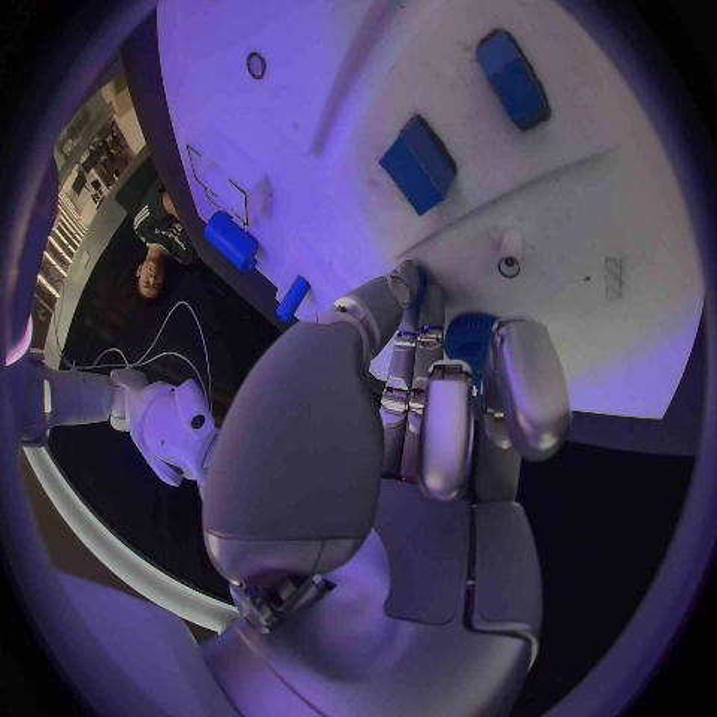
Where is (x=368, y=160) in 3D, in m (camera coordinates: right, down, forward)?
(0.003, -0.065, 0.069)

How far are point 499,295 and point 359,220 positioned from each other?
0.083 metres

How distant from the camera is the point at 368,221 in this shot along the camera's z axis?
0.323ft

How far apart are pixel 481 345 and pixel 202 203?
329mm

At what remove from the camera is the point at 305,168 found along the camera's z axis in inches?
3.67

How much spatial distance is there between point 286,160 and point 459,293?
0.121 meters

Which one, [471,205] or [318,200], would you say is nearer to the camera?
[471,205]

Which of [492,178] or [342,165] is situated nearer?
[492,178]

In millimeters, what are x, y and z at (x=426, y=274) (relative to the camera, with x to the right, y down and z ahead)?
(39, -40, 113)

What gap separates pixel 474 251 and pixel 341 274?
0.104 metres

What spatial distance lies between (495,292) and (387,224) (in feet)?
0.209

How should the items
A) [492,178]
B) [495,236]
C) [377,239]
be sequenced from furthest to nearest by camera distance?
[377,239] > [495,236] > [492,178]

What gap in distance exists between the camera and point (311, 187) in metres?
0.104

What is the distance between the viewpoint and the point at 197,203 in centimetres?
19.1

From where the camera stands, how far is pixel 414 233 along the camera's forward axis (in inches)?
3.48

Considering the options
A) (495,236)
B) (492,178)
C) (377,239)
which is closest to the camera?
(492,178)

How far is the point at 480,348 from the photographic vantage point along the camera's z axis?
0.118m

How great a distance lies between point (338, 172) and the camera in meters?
0.080

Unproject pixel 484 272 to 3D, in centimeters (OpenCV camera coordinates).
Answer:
(6.3, -3.5, 8.8)

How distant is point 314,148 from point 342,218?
0.127 ft

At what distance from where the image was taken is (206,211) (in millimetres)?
192

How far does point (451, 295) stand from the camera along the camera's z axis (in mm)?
115

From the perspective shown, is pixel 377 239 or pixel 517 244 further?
pixel 377 239
